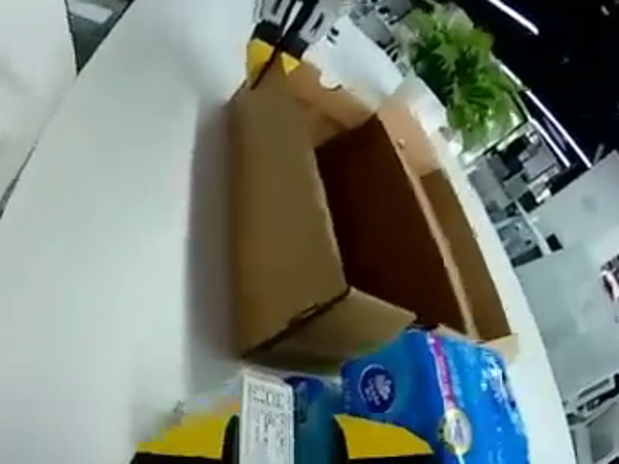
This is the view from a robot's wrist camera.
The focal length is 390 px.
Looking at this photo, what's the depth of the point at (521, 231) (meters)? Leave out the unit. 3.728
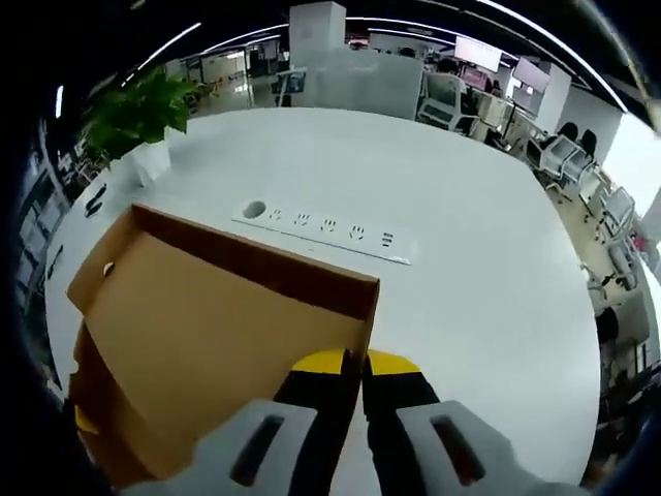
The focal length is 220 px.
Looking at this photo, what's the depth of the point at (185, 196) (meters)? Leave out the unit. 0.351
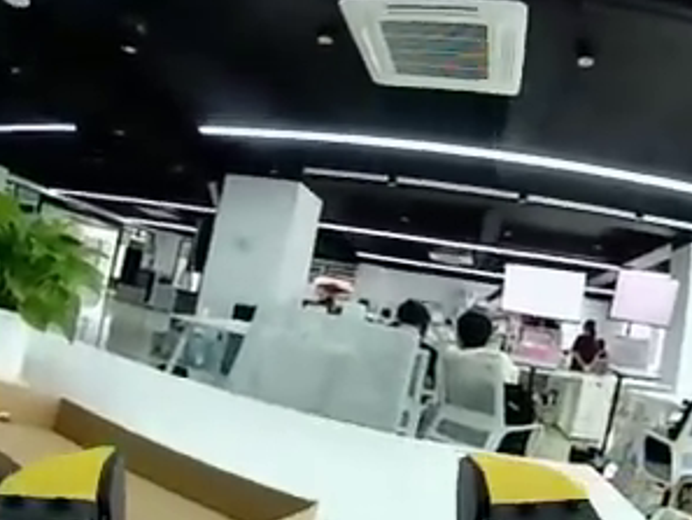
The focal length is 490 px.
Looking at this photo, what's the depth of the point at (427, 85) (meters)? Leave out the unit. 2.902
